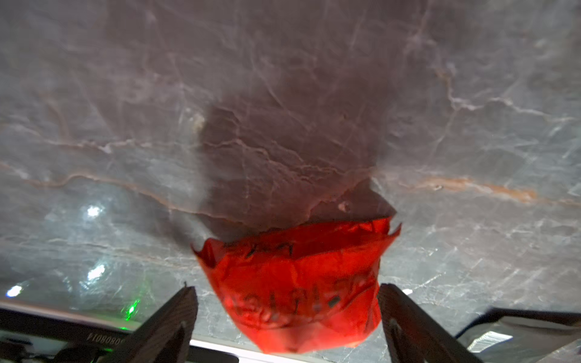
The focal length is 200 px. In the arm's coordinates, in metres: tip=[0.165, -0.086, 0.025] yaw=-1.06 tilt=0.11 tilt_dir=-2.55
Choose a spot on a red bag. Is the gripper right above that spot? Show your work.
Red bag: at (293, 281)
Spot straight below the gripper: (288, 260)
Offset right in the image ≈ 0.002 m
Offset up in the image ≈ 0.031 m (measured parallel to the ground, though from here the point appears below the landing spot)
Image right, in the arm's axes = (cos(yaw), sin(yaw)) = (cos(-1.06), sin(-1.06)) = (0.489, -0.872)
Image up, in the arm's axes = (-sin(yaw), cos(yaw)) = (0.872, 0.489)
Move = offset right * image right + offset up * image up = 0.002 * (0.489, -0.872) + 0.031 * (0.872, 0.489) = (0.028, 0.013) m
New position = tip + move = (0.165, -0.086) + (0.028, 0.013) = (0.193, -0.073) m
Length of the move = sqrt(0.028^2 + 0.013^2) = 0.031 m
Lined up (within 0.02 m)? 0.031 >= 0.02, so no
